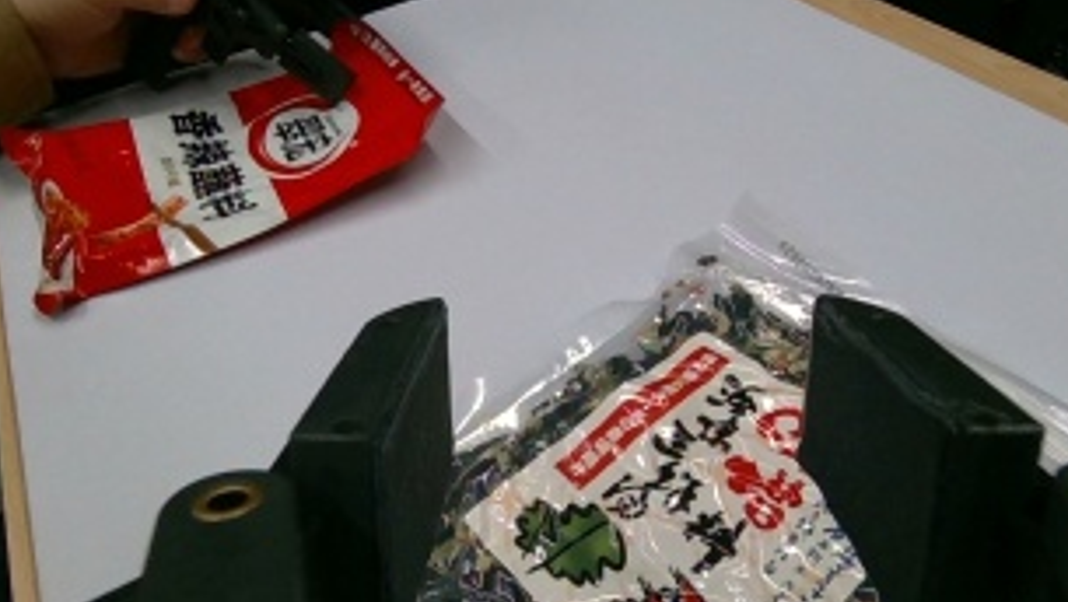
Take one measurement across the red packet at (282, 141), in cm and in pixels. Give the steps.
Actual size ~ 19.9 cm
Edge pixels: (45, 216), (435, 93)
Size in pixels = sqrt((435 - 45)**2 + (216 - 93)**2) = 409 px
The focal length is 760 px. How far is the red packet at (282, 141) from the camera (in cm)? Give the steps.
Depth = focal length * actual size / size in pixels = 760 * 19.9 / 409 = 37.0 cm
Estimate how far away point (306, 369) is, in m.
0.317
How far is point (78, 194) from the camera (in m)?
0.374
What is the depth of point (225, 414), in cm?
30.3
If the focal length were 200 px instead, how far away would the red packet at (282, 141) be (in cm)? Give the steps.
Depth = focal length * actual size / size in pixels = 200 * 19.9 / 409 = 9.7 cm
